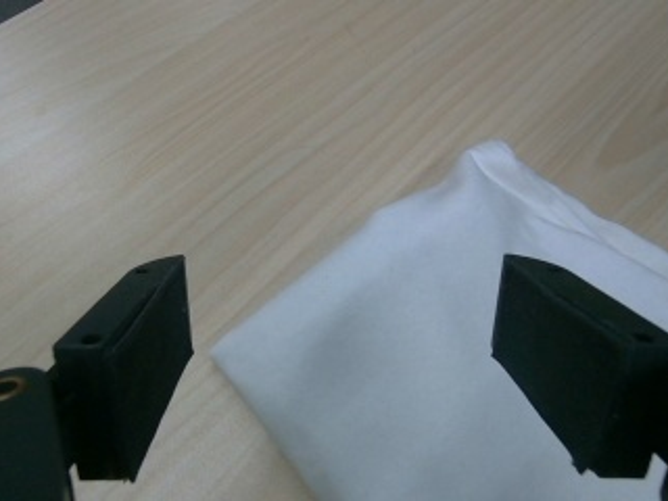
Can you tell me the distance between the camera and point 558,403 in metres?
0.08

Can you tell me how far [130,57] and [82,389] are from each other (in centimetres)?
26.8

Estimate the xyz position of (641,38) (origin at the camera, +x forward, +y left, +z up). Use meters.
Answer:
(0.266, -0.174, 0.120)

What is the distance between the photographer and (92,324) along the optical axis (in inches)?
2.73

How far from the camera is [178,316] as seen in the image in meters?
0.09

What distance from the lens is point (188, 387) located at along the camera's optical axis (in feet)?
0.58

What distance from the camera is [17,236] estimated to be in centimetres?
21.4

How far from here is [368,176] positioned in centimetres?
22.5

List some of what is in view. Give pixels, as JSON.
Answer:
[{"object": "white cloth", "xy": [447, 345]}]

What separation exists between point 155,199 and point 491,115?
0.586ft

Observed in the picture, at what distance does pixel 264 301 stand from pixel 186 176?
8.2 cm

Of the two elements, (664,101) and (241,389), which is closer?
(241,389)

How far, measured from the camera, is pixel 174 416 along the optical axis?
171 millimetres

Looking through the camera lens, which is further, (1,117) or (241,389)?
(1,117)

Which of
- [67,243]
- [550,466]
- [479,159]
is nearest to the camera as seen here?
[550,466]

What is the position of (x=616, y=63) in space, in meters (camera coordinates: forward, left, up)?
(0.257, -0.155, 0.103)

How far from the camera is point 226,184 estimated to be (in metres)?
0.23

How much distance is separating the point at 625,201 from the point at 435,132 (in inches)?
3.65
